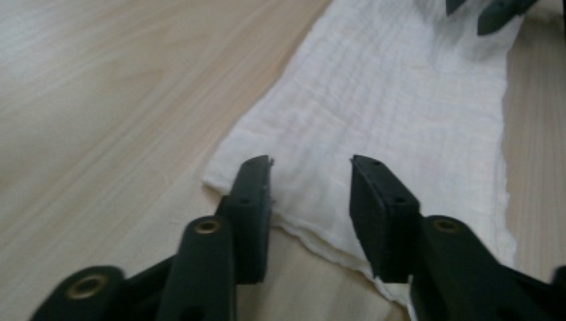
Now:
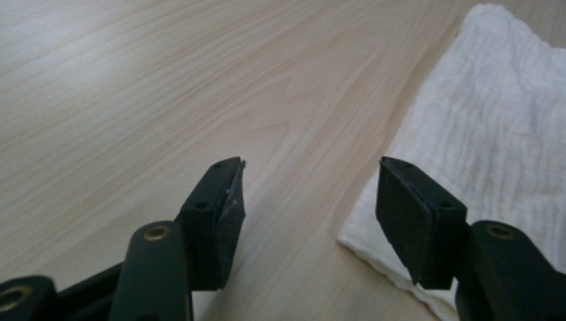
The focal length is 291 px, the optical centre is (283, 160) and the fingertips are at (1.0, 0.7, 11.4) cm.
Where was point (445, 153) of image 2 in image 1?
[328, 85]
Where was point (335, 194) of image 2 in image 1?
[207, 136]
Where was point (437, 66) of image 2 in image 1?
[333, 2]
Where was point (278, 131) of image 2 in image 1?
[149, 79]
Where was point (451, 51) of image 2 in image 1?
out of view
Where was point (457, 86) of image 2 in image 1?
[348, 20]
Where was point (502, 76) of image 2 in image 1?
[406, 14]
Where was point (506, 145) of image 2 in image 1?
[402, 77]
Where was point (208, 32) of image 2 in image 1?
out of view
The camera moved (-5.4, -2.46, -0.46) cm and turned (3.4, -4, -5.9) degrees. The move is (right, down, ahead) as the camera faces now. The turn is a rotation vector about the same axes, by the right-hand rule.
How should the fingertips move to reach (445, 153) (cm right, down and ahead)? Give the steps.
Same point in image 1: (328, 85)
Lens distortion: small
Without the rotation = (328, 85) rotated by (-3.4, 4, 5.9) degrees = (355, 108)
Shift in x = 355 - 445 = -90 px
Pixels from centre = 355 - 283 = 72 px
Depth = (focal length * move right - pixels from centre * move ahead) / shift = (291 * (-5.4) - 72 * (-0.46)) / (-90) = (-1571.4 - (-33.12)) / (-90) = -1538.28 / (-90) = 17.1 cm
Right of the camera = (x - centre x) * depth / focal length = (445 - 283) * 17.1 / 291 = 9.5 cm
Down from the camera = (y - centre y) * depth / focal length = (153 - 160) * 17.1 / 291 = -0.4 cm
Offset = (right, down, depth) - fingertips = (9.5, -0.4, 17.1) - (1.0, 0.7, 11.4) = (8.5, -1.1, 5.7) cm
Would closing now pinch that exact spot? no
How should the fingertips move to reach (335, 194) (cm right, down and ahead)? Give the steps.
Same point in image 1: (207, 136)
Lens distortion: small
Without the rotation = (207, 136) rotated by (-3.4, 4, 5.9) degrees = (230, 147)
Shift in x = 230 - 335 = -105 px
Pixels from centre = 230 - 283 = -53 px
Depth = (focal length * move right - pixels from centre * move ahead) / shift = (291 * (-5.4) - (-53) * (-0.46)) / (-105) = (-1571.4 - 24.38) / (-105) = -1595.78 / (-105) = 15.2 cm
Right of the camera = (x - centre x) * depth / focal length = (335 - 283) * 15.2 / 291 = 2.7 cm
Down from the camera = (y - centre y) * depth / focal length = (194 - 160) * 15.2 / 291 = 1.8 cm
Offset = (right, down, depth) - fingertips = (2.7, 1.8, 15.2) - (1.0, 0.7, 11.4) = (1.7, 1.1, 3.8) cm
Would closing now pinch that exact spot? no
